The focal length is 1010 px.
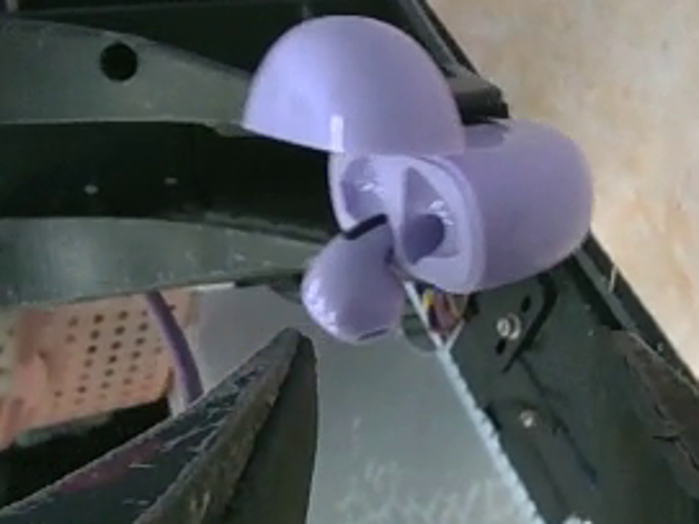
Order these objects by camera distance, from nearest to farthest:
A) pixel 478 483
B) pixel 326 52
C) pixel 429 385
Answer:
pixel 326 52, pixel 478 483, pixel 429 385

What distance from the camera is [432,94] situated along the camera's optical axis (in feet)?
0.442

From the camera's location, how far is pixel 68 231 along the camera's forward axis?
0.719ft

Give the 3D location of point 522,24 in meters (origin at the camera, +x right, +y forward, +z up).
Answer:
(0.093, 0.533, 0.128)

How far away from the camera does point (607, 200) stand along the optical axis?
482 millimetres

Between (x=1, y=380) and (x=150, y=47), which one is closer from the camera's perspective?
(x=150, y=47)

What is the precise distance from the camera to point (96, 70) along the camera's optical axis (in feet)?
0.675

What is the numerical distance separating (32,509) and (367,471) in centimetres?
64.6

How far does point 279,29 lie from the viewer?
0.224 m

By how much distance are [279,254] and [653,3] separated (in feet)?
1.030

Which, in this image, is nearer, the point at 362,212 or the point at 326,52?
the point at 326,52

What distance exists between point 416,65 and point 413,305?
51.9 cm

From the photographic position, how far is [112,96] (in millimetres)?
206

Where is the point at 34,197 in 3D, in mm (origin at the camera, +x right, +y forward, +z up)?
(-68, 230, 14)

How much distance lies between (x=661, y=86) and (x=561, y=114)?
75mm

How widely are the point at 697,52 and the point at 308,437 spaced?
1.124ft

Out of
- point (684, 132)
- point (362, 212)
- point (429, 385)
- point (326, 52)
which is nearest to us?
point (326, 52)

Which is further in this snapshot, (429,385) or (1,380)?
(1,380)

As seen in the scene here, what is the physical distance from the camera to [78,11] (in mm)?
216

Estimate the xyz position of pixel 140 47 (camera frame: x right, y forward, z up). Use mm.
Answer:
(-40, 200, 41)

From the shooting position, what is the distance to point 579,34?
19.34 inches

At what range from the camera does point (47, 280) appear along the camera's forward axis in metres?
0.224
